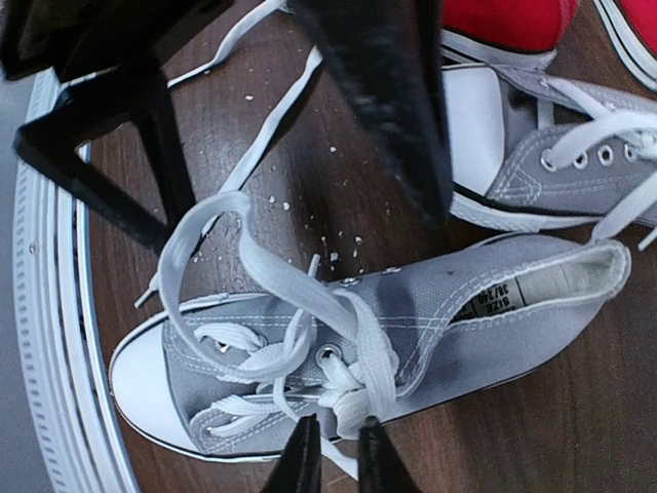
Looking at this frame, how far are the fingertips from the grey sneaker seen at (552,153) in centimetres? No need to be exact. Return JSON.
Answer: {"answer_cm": 13}
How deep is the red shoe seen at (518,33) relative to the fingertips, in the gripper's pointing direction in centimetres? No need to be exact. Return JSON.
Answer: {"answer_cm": 12}
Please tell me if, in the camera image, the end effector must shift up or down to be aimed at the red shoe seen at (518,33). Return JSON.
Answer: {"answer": "up"}
